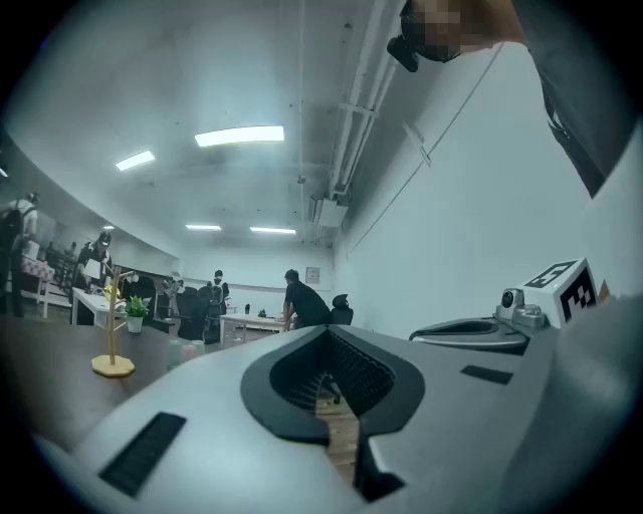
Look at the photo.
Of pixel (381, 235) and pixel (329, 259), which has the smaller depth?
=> pixel (381, 235)
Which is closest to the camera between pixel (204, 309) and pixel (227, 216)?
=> pixel (204, 309)
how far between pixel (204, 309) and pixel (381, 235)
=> 235 cm
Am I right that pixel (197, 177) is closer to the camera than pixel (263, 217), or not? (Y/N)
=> Y
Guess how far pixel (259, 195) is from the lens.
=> 340 cm
